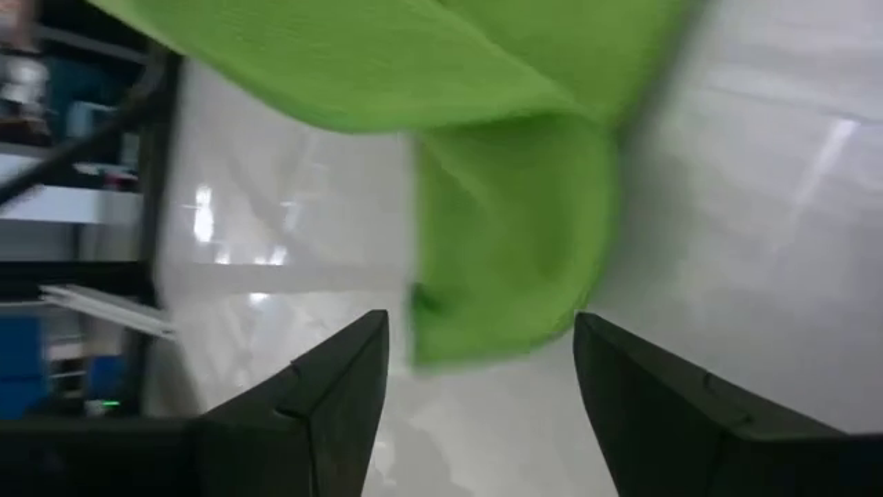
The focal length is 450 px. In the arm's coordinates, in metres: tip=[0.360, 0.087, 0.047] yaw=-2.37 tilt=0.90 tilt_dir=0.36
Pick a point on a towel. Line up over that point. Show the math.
Towel: at (511, 78)
Spot straight below the gripper: (562, 310)
Gap right in the image ≈ -0.009 m
Gap up in the image ≈ 0.066 m
Image right, in the arm's axes = (cos(yaw), sin(yaw)) = (cos(-2.37), sin(-2.37)) = (-0.717, -0.697)
Image up, in the arm's axes = (-sin(yaw), cos(yaw)) = (0.697, -0.717)
Move = gap right × image right + gap up × image up = -0.009 × (-0.717, -0.697) + 0.066 × (0.697, -0.717) = (0.052, -0.041) m
New position = tip + move = (0.360, 0.087) + (0.052, -0.041) = (0.412, 0.046) m
Length of the move = √(0.052² + (-0.041)²) = 0.066 m
Lined up already (within 0.02 m)? 0.066 ≥ 0.02, so no
